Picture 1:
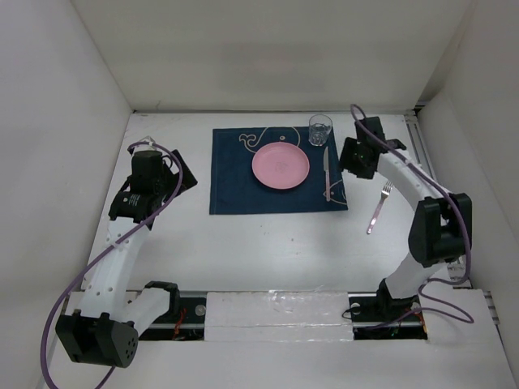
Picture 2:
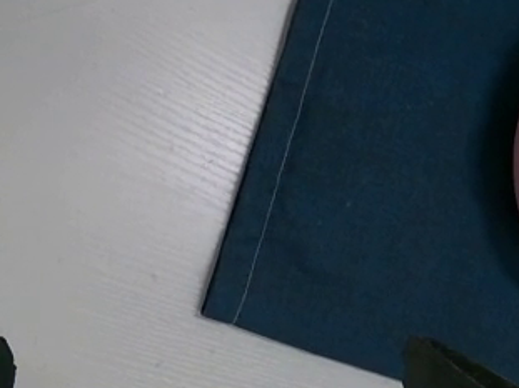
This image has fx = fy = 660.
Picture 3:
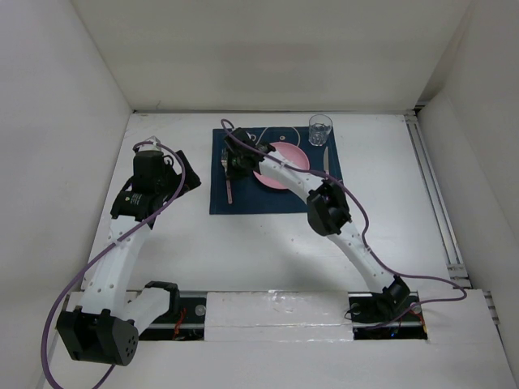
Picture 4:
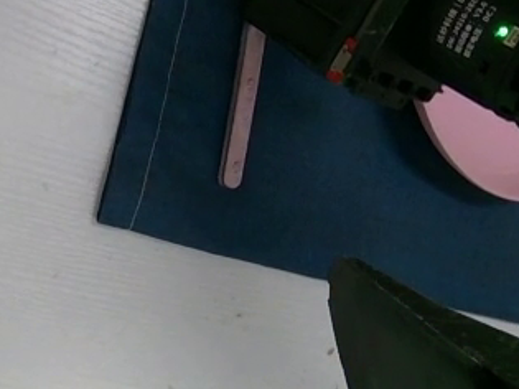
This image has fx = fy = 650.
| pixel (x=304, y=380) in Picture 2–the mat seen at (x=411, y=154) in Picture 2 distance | 5.8 inches |
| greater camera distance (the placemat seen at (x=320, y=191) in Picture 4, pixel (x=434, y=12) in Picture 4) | The placemat seen at (x=320, y=191) in Picture 4 |
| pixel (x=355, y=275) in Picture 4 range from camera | 5.4 inches |
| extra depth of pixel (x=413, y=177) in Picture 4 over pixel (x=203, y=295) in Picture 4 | 2.6 inches |
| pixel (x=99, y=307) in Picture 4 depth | 13.1 inches |
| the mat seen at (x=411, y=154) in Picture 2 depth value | 15.5 inches |
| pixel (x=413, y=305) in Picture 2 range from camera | 15.3 inches |
